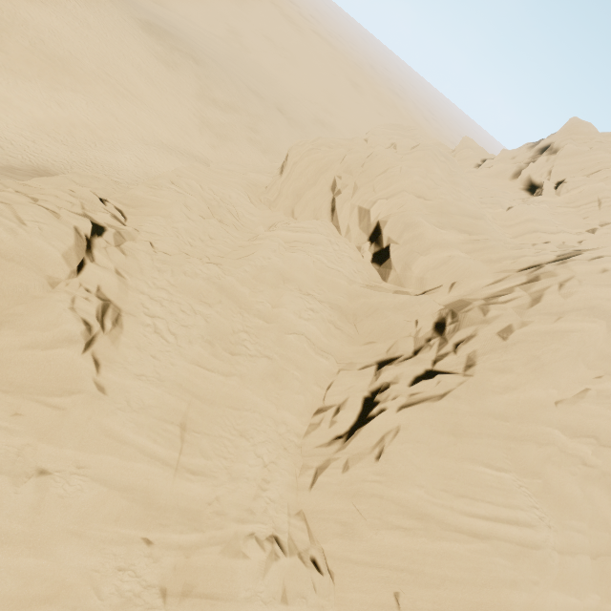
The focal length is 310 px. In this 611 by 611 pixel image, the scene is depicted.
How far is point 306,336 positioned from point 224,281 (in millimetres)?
4668

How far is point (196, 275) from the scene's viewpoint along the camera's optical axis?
530 inches

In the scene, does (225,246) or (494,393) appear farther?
(225,246)

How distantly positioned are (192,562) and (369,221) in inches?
678

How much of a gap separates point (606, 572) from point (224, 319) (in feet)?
61.9

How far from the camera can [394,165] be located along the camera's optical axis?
17.7 m

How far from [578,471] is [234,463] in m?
13.4

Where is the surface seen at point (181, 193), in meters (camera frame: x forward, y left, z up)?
(16.94, 6.85, 6.22)

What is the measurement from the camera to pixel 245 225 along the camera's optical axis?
66.3ft

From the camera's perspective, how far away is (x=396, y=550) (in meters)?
10.5

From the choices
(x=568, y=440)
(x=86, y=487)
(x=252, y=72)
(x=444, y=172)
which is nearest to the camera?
(x=86, y=487)

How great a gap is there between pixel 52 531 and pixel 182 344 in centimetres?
614

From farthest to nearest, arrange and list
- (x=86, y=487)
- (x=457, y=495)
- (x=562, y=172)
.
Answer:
(x=562, y=172), (x=457, y=495), (x=86, y=487)

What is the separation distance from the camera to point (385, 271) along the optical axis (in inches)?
734

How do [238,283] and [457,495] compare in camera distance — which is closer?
[457,495]

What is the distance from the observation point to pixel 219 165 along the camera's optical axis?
36906 mm

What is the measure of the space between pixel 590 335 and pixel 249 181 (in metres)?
25.1

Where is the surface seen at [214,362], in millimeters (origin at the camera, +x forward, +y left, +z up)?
(12555, 3747, -2334)

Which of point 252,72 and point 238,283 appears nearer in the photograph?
point 238,283

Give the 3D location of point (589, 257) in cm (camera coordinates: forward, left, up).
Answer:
(1327, -1234, 209)

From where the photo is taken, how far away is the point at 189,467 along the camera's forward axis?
417 inches

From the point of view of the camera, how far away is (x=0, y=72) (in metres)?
27.3

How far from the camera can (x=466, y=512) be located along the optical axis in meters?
10.7
